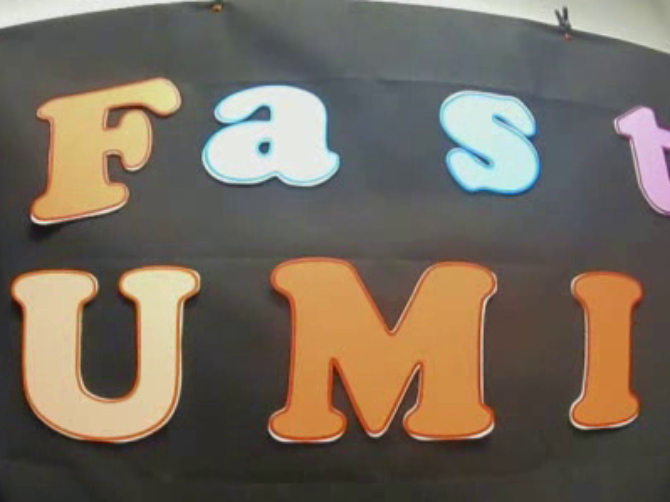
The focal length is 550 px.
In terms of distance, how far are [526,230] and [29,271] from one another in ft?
2.66

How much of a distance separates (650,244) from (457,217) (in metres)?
0.40

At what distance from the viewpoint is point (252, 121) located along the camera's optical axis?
2.855 ft

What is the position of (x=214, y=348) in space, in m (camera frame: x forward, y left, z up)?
(0.742, 0.172, -0.157)

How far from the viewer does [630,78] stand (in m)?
1.01

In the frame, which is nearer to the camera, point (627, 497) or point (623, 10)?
point (627, 497)

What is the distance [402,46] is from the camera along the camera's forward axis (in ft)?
3.14

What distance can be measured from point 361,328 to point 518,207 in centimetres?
35.6

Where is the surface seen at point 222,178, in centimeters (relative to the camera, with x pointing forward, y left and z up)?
(83.2, 17.3, 13.3)

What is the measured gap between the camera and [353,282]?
2.556ft

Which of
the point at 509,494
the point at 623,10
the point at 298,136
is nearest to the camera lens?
the point at 509,494

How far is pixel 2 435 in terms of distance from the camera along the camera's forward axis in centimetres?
67.3

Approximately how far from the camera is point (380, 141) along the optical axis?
2.883 feet

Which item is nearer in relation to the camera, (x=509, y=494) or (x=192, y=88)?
(x=509, y=494)

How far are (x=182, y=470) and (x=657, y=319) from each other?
858 millimetres

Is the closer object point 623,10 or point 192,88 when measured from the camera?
point 192,88

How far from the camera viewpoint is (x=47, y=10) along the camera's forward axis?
38.94 inches

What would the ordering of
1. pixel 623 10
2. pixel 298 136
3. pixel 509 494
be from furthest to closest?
pixel 623 10 > pixel 298 136 > pixel 509 494

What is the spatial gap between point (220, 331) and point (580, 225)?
2.074 feet

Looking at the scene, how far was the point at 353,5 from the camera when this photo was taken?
0.99m

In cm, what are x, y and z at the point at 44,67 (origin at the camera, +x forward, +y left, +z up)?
(86.9, 52.6, 42.5)

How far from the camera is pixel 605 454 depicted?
76.3 cm

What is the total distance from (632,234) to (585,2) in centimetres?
88.6
